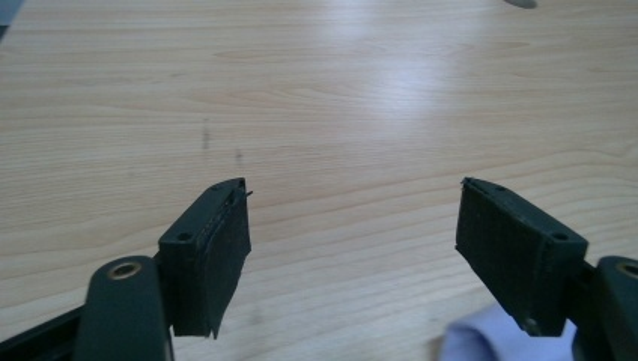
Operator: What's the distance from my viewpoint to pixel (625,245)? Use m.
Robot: 0.197 metres
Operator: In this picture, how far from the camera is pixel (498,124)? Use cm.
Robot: 25.6 centimetres
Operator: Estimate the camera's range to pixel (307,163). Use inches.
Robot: 8.2 inches
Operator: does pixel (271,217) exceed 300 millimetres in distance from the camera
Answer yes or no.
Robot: No
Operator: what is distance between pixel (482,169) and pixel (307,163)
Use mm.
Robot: 121 millimetres
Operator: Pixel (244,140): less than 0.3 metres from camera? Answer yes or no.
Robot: Yes
